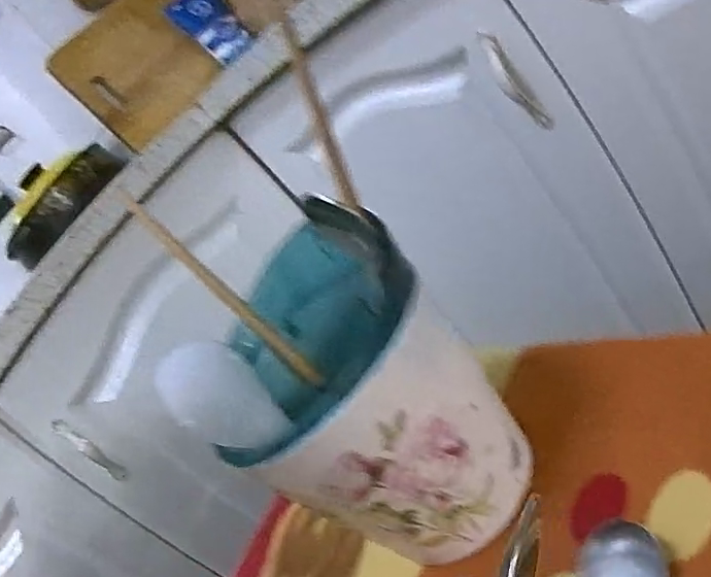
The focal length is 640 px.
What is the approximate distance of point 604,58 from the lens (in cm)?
48.5

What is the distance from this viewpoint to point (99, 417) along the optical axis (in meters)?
0.69

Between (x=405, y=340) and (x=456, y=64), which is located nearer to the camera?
(x=405, y=340)

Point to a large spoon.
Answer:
(518, 564)

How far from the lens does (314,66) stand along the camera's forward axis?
0.67m

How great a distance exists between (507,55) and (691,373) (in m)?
0.37

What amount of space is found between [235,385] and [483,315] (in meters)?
0.64

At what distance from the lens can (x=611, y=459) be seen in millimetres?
263

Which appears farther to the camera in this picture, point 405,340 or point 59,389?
point 59,389

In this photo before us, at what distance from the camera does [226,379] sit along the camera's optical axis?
0.27 metres

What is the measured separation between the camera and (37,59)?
103.9 centimetres

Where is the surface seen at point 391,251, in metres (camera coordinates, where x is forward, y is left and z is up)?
(0.258, -0.014, 0.015)

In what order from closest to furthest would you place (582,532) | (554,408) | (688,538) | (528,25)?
1. (688,538)
2. (582,532)
3. (554,408)
4. (528,25)

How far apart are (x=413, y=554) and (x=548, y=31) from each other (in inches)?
16.93

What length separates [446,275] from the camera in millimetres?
843

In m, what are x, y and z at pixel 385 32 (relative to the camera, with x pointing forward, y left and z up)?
(0.590, -0.020, 0.253)

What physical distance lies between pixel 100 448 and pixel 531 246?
21.60 inches

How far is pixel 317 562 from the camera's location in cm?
36.2
